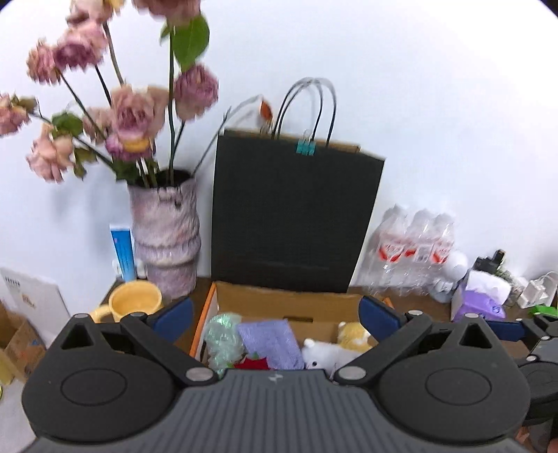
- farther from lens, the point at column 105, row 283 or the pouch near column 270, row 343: the point at column 105, row 283
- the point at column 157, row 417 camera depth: 0.040 metres
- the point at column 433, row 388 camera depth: 0.046 metres
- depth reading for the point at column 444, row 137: 0.460 metres
